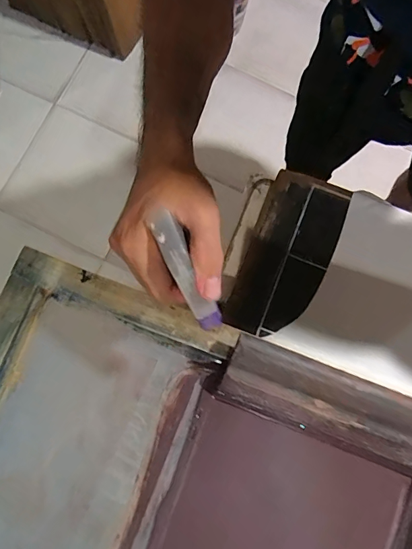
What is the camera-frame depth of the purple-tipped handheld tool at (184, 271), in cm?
28.0
